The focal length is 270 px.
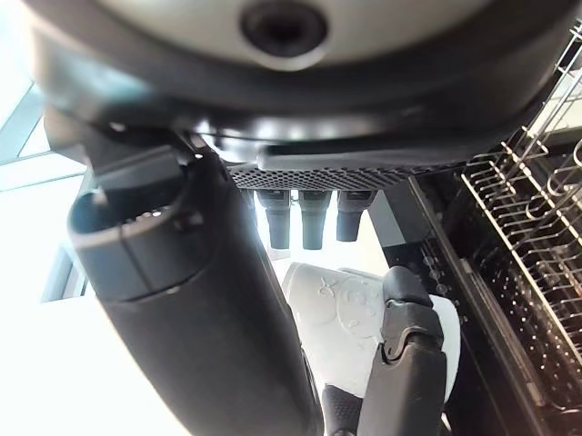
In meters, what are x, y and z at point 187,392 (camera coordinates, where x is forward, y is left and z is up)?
(0.065, 0.025, -0.039)

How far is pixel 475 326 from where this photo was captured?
1.354ft

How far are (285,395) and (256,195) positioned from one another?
3.56 inches

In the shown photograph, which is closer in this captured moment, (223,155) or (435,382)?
(223,155)

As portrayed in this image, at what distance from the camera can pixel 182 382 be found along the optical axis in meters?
0.064

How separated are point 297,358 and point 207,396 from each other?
2.7 centimetres

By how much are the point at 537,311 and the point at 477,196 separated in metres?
0.218

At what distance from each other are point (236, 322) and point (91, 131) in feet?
0.160

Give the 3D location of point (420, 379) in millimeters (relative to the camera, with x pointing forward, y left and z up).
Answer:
(107, -50, -57)

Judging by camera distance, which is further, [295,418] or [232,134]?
[295,418]

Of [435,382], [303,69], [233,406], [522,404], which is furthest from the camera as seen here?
[522,404]

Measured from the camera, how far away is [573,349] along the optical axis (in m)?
0.387

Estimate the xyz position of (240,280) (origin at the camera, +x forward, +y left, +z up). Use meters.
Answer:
(0.064, 0.012, -0.012)

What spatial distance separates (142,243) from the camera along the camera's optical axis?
0.051 m

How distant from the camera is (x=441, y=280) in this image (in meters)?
0.454

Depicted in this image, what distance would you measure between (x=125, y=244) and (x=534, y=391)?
524mm

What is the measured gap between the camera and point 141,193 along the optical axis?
5.4cm

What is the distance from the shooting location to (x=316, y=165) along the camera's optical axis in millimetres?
61

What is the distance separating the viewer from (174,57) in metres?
0.040

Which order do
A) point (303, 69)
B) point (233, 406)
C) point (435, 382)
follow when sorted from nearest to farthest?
1. point (303, 69)
2. point (233, 406)
3. point (435, 382)

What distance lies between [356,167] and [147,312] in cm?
5.4

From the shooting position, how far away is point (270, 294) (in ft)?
0.239
